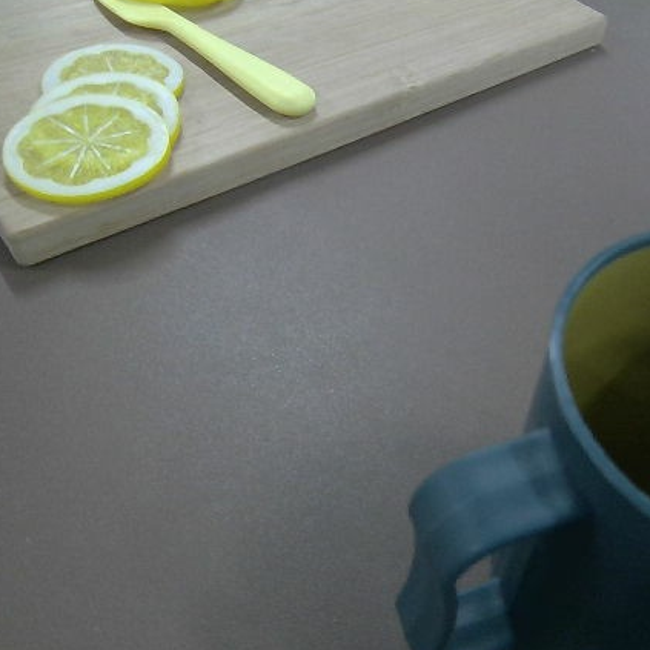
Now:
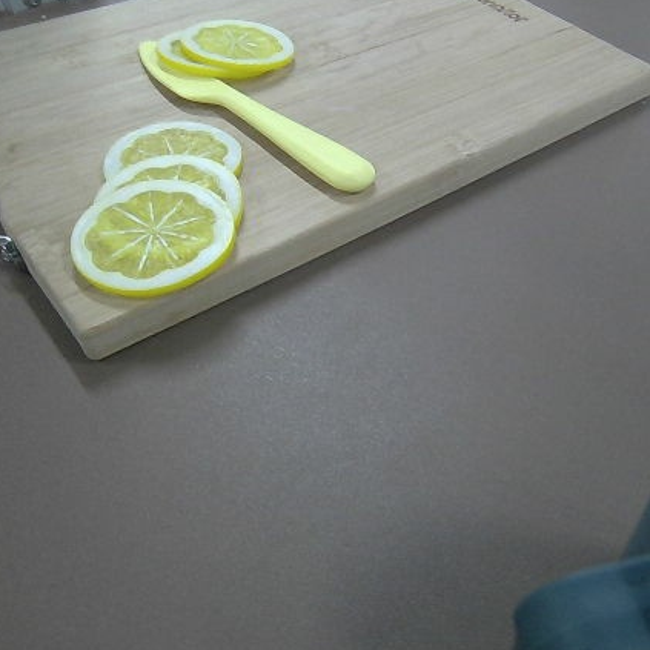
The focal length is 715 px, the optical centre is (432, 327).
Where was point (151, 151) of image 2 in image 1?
[91, 69]
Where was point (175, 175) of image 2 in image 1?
[114, 92]
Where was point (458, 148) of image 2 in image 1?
[402, 80]
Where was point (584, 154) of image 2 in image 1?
[530, 95]
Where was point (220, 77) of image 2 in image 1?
[166, 4]
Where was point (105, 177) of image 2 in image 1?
[42, 91]
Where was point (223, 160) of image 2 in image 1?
[164, 81]
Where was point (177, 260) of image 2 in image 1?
[109, 170]
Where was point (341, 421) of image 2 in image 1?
[269, 330]
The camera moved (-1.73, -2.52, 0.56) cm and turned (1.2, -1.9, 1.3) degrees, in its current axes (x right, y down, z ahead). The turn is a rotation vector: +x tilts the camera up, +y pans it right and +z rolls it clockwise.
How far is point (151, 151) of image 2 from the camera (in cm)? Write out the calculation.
In image 1: (91, 69)
Lens distortion: small
With the camera's turn undone = (91, 69) rotated by (-1.2, 1.9, -1.3) degrees = (117, 97)
Disparity in y = 97 - 151 = -54 px
Pixels from centre = 97 - 327 = -230 px
Depth = (focal length * move down - pixels from centre * move ahead) / disparity = (715 * (-2.52) - (-230) * 0.56) / (-54) = (-1801.8 - (-128.8)) / (-54) = -1673 / (-54) = 31.0 cm
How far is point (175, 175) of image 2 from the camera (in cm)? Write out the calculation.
In image 1: (114, 92)
Lens distortion: small
With the camera's turn undone = (114, 92) rotated by (-1.2, 1.9, -1.3) degrees = (139, 118)
Disparity in y = 118 - 175 = -57 px
Pixels from centre = 118 - 327 = -209 px
Depth = (focal length * move down - pixels from centre * move ahead) / disparity = (715 * (-2.52) - (-209) * 0.56) / (-57) = (-1801.8 - (-117.04)) / (-57) = -1684.76 / (-57) = 29.6 cm
